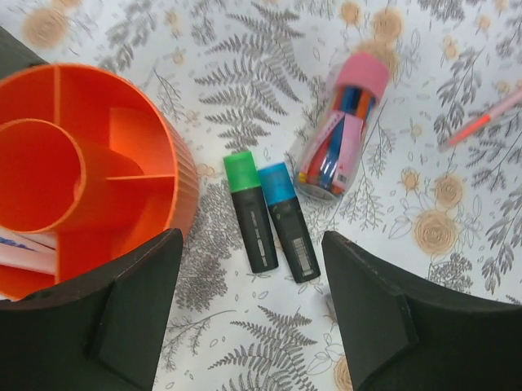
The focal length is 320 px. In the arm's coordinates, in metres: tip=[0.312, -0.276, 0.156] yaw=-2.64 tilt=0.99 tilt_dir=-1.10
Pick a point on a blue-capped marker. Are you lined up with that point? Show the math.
Blue-capped marker: at (281, 199)
Going straight down, the gripper lands at: (245, 236)
Offset right in the picture ≈ 0.030 m
Offset up in the picture ≈ 0.032 m
Picture right, in the arm's axes = (cos(yaw), sin(yaw)) = (cos(-2.64), sin(-2.64)) = (-0.877, -0.481)
Picture up, in the arm's axes = (-sin(yaw), cos(yaw)) = (0.481, -0.877)
Move = offset right * picture right + offset up * picture up = 0.030 * (-0.877, -0.481) + 0.032 * (0.481, -0.877) = (-0.011, -0.042) m
Target = tip + move = (0.312, -0.276) + (-0.011, -0.042) = (0.301, -0.318) m
Distance to move = sqrt((-0.011)^2 + (-0.042)^2) = 0.043 m
Lined up (within 0.02 m)? 0.043 >= 0.02, so no
